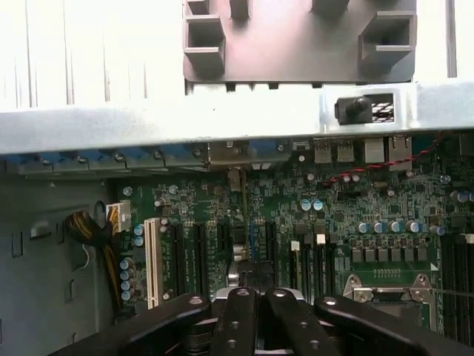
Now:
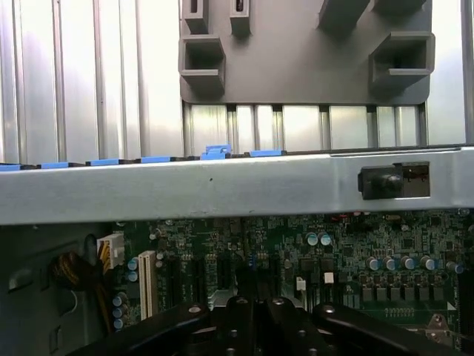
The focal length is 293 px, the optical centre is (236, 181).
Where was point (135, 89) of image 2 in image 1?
[141, 69]
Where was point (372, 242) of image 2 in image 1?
[361, 208]
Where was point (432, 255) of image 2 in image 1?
[417, 220]
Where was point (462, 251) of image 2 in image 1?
[444, 216]
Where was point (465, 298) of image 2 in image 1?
[446, 257]
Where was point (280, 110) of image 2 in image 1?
[276, 88]
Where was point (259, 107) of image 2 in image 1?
[257, 85]
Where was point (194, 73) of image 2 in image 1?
[196, 51]
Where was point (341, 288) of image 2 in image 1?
[333, 249]
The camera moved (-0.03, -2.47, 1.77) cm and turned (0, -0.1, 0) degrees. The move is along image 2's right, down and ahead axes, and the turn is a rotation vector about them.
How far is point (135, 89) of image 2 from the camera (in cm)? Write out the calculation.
Same point in image 1: (141, 69)
Lens distortion: small
With the camera's turn undone = (141, 69) rotated by (0, 0.1, 0) degrees = (142, 69)
Shift in y = 69 - 89 = -20 px
Pixels from centre = 69 - 181 = -112 px
Depth = (focal length * move down - pixels from centre * move ahead) / shift = (293 * (-2.47) - (-112) * 1.77) / (-20) = (-723.71 - (-198.24)) / (-20) = -525.47 / (-20) = 26.3 cm
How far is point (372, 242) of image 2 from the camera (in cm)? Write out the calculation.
Same point in image 1: (361, 208)
Lens distortion: small
With the camera's turn undone = (361, 208) rotated by (0, 0.1, 0) degrees = (362, 208)
Shift in y = 208 - 242 = -34 px
Pixels from centre = 208 - 181 = 27 px
Depth = (focal length * move down - pixels from centre * move ahead) / shift = (293 * (-2.47) - 27 * 1.77) / (-34) = (-723.71 - 47.79) / (-34) = -771.5 / (-34) = 22.7 cm
